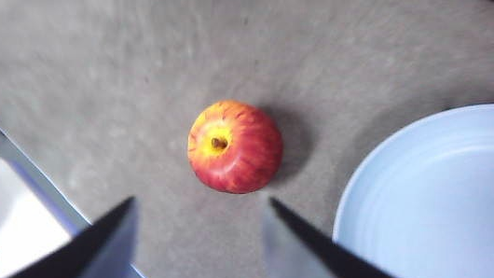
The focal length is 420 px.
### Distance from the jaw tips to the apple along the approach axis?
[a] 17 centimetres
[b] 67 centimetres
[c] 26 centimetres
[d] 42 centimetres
a

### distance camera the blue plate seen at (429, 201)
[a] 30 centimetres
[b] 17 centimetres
a

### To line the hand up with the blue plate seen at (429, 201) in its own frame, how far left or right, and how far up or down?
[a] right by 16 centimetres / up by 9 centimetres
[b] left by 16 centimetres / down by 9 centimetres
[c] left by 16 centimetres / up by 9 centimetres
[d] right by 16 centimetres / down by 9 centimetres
d

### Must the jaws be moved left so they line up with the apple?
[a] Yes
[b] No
b

